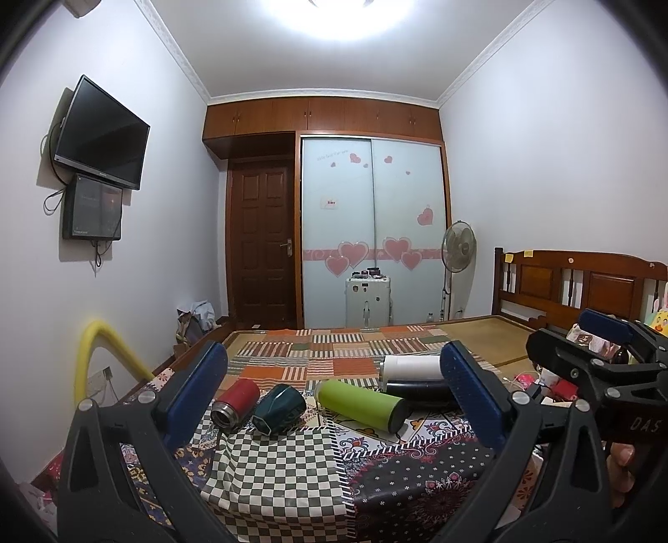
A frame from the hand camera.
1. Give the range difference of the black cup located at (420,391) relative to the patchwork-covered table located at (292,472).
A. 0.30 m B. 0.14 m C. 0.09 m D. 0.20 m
B
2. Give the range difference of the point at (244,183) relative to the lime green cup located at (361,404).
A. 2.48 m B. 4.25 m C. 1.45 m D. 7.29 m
A
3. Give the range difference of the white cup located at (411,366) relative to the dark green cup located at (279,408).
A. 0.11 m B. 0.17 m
A
